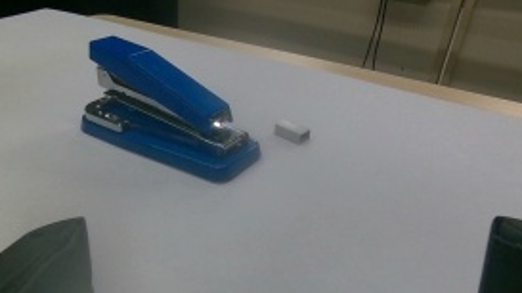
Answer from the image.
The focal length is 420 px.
> Judging by the image, how wide do you think the blue stapler is, in centimetres?
5.9 centimetres
> Tell me the distance between the camera and the blue stapler. Measure in centimetres.
27.9 centimetres
